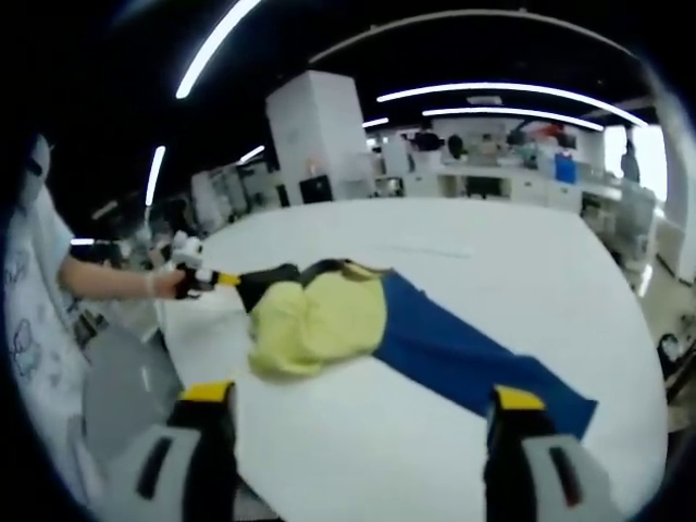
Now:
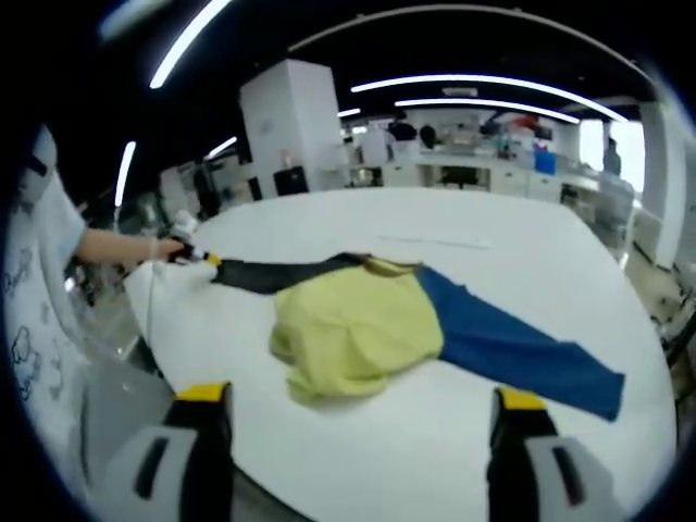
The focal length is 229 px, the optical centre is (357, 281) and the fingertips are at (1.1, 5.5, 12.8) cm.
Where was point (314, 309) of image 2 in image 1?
[280, 301]
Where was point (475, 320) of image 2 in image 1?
[423, 324]
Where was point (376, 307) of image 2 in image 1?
[337, 306]
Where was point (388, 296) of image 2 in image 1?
[350, 297]
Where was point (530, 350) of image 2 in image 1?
[478, 360]
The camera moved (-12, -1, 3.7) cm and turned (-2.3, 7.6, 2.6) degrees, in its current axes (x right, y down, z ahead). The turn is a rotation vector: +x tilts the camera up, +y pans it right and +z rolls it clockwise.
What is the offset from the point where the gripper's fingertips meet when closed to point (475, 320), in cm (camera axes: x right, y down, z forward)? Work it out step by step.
In image 1: (423, 324)
Lens distortion: too large to triangulate
Depth ≈ 30.7 cm
Right of the camera ≈ 17.7 cm
Down from the camera ≈ 5.8 cm
From the fingertips = (right, down, depth) − fingertips = (17.7, 5.8, 30.7) − (1.1, 5.5, 12.8) = (16.6, 0.3, 17.9) cm
Between the fingers? no
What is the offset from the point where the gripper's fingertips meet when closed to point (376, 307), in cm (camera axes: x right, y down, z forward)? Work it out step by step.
In image 1: (337, 306)
Lens distortion: small
With the camera's turn undone = (337, 306) rotated by (2.3, -7.6, -2.6) degrees = (307, 299)
Disparity in x = 307 − 376 = -69 px
Pixels from centre = 307 − 357 = -50 px
Depth = (focal length × move right − pixels from centre × move ahead) / disparity = (229 × (-12) − (-50) × 3.7) / (-69) = (-2748 − (-185)) / (-69) = -2563 / (-69) = 37.1 cm
Right of the camera = (x − centre x) × depth / focal length = (376 − 357) × 37.1 / 229 = 3.1 cm
Down from the camera = (y − centre y) × depth / focal length = (307 − 281) × 37.1 / 229 = 4.2 cm
From the fingertips = (right, down, depth) − fingertips = (3.1, 4.2, 37.1) − (1.1, 5.5, 12.8) = (2.0, -1.3, 24.3) cm
Between the fingers? no
